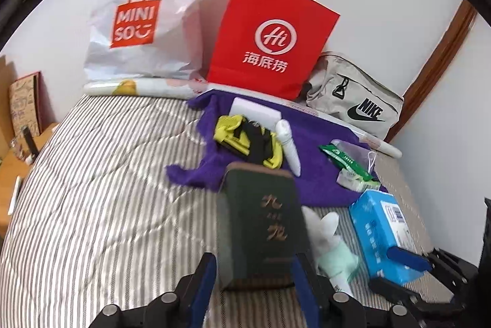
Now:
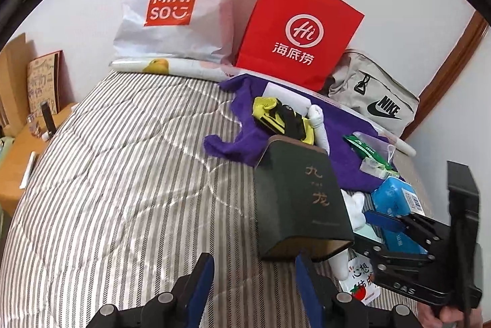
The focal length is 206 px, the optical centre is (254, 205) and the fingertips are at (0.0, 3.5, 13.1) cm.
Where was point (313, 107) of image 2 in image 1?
[280, 123]
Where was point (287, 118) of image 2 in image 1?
[253, 136]
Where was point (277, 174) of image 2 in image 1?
[232, 208]
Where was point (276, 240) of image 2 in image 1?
[229, 277]
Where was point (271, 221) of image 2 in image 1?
[228, 255]
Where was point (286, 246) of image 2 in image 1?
[241, 282]
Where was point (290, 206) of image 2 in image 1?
[243, 244]
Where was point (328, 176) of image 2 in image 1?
[290, 203]
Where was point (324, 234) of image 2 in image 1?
[279, 272]
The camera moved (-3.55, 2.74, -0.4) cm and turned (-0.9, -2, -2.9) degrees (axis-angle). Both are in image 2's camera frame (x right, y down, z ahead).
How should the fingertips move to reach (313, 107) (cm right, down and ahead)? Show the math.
Same point in image 1: (280, 123)
Lens distortion: too large to triangulate
Estimated depth ≈ 26.9 cm
Right of the camera ≈ 8.6 cm
Down from the camera ≈ -14.4 cm
Offset = (right, down, depth) − fingertips = (8.6, -14.4, 26.9) − (0.0, 3.5, 13.1) = (8.6, -17.9, 13.8) cm
Between the fingers? no
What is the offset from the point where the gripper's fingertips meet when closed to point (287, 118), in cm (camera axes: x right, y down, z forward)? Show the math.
Same point in image 1: (253, 136)
Lens distortion: too large to triangulate
Estimated depth ≈ 28.3 cm
Right of the camera ≈ 4.9 cm
Down from the camera ≈ -12.9 cm
Offset = (right, down, depth) − fingertips = (4.9, -12.9, 28.3) − (0.0, 3.5, 13.1) = (4.9, -16.4, 15.2) cm
Between the fingers? no
